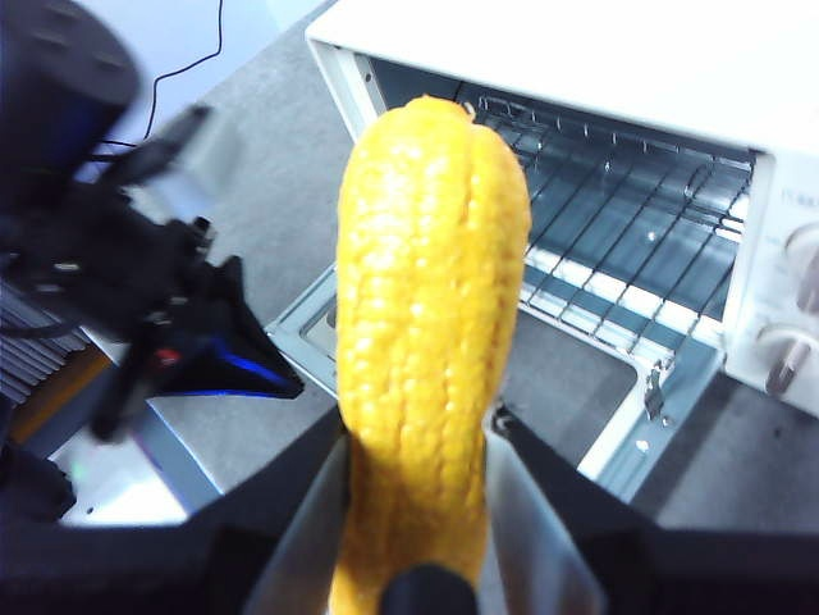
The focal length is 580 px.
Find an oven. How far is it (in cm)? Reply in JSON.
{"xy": [614, 63], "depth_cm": 27.6}
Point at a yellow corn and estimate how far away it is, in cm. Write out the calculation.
Pixel: (430, 322)
Opposite edges: (337, 353), (506, 357)
Span in pixels = sqrt((506 - 337)**2 + (357 - 353)**2) = 169 px
True span ~ 3.4 cm
Distance = focal length * true span / span in pixels = 580 * 3.4 / 169 = 11.7 cm
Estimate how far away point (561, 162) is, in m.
0.493
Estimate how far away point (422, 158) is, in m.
0.106
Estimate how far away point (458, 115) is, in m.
0.113
